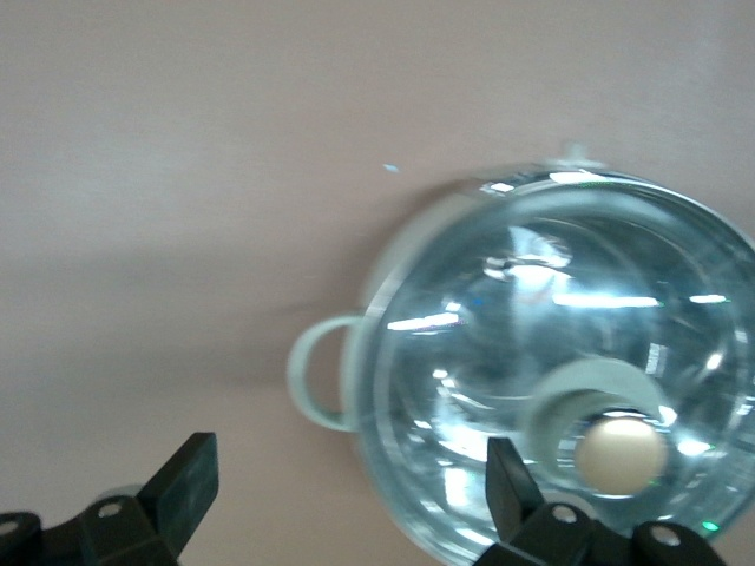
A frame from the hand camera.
Is the knob at (x=622, y=454) more than 20 mm in width?
Yes
